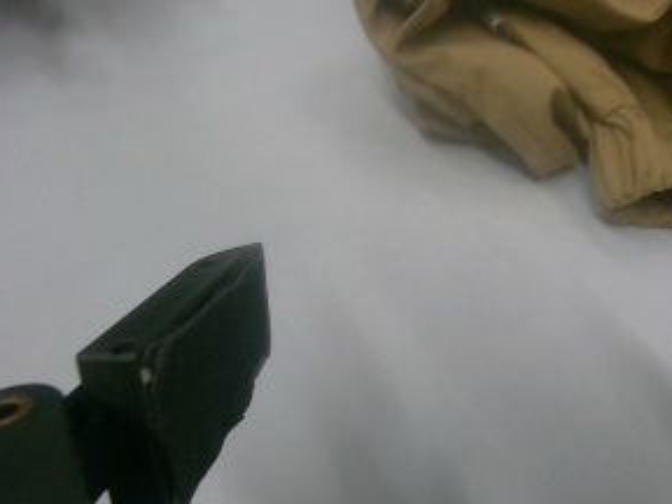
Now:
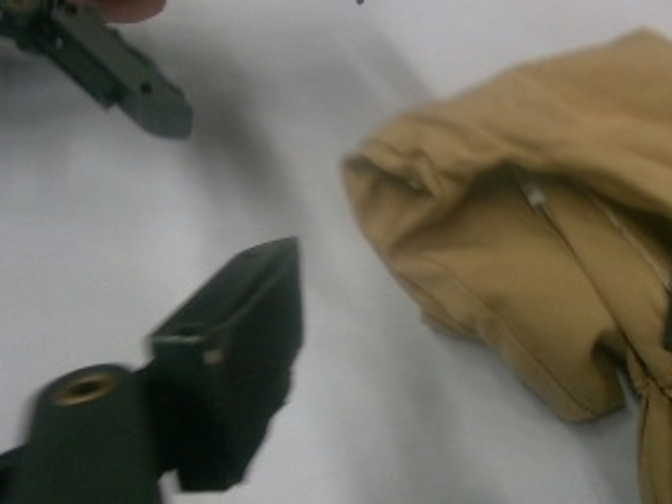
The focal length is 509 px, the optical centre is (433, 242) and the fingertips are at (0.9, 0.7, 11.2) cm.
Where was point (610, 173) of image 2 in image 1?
out of view
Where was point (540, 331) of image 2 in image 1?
[513, 87]
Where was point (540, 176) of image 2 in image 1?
out of view
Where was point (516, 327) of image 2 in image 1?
[495, 89]
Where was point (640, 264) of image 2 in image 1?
[576, 48]
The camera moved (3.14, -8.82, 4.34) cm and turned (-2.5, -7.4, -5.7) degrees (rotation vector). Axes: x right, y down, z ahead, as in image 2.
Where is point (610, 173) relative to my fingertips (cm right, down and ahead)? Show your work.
Same point in image 1: out of view, so can't triangulate
Depth: about 14.9 cm
Right of the camera = (x - centre x) * depth / focal length = (610 - 433) * 14.9 / 509 = 5.2 cm
Down from the camera = (y - centre y) * depth / focal length = (173 - 242) * 14.9 / 509 = -2.0 cm
Offset = (right, down, depth) - fingertips = (5.2, -2.0, 14.9) - (0.9, 0.7, 11.2) = (4.3, -2.7, 3.7) cm
Between the fingers? no
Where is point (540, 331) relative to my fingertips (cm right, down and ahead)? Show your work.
Same point in image 1: (513, 87)
Lens distortion: small
Corrected for the turn = (513, 87) rotated by (2.5, 7.4, 5.7) degrees = (601, 70)
Shift in y = 70 - 331 = -261 px
Pixels from centre = 70 - 242 = -172 px
Depth = (focal length * move down - pixels from centre * move ahead) / shift = (509 * (-8.82) - (-172) * 4.34) / (-261) = (-4489.38 - (-746.48)) / (-261) = -3742.9 / (-261) = 14.3 cm
Right of the camera = (x - centre x) * depth / focal length = (540 - 433) * 14.3 / 509 = 3.0 cm
Down from the camera = (y - centre y) * depth / focal length = (331 - 242) * 14.3 / 509 = 2.5 cm
Offset = (right, down, depth) - fingertips = (3.0, 2.5, 14.3) - (0.9, 0.7, 11.2) = (2.1, 1.8, 3.1) cm
Between the fingers? no
